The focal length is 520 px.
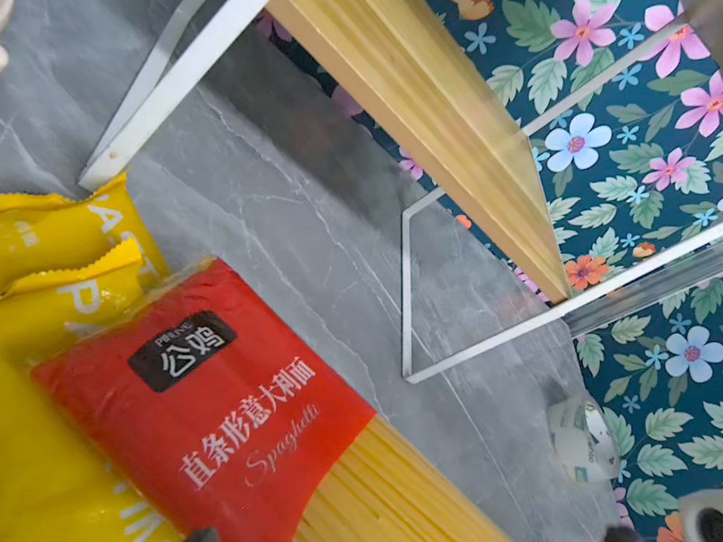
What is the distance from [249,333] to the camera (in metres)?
0.231

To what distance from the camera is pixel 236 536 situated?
195 millimetres

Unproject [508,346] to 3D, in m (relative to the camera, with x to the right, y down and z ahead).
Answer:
(0.193, 0.092, 0.660)

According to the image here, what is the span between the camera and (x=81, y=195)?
0.309m

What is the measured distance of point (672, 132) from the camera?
2.124ft

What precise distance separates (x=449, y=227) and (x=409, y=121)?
41.1cm

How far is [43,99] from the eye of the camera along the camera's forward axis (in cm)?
31.5

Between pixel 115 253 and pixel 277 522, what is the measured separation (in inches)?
5.40

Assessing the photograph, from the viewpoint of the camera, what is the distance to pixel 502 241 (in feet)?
1.087

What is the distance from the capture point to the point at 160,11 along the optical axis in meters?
0.427

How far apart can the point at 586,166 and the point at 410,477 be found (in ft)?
1.995

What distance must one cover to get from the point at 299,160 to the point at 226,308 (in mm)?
271

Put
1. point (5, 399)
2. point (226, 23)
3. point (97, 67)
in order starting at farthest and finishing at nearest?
point (97, 67) → point (226, 23) → point (5, 399)

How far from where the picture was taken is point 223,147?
1.356 feet

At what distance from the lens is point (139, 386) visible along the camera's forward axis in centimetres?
21.1

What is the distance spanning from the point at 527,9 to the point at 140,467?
1.765ft

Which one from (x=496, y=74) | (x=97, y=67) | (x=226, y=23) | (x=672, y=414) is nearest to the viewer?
(x=226, y=23)

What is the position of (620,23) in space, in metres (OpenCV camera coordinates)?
(0.290, -0.258, 0.545)

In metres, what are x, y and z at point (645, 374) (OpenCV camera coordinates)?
(0.483, 0.165, 0.833)

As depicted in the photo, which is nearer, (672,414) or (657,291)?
(672,414)

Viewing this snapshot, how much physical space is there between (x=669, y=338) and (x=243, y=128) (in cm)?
76.2

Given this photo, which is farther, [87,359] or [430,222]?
[430,222]

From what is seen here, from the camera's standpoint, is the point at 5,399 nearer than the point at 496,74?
Yes
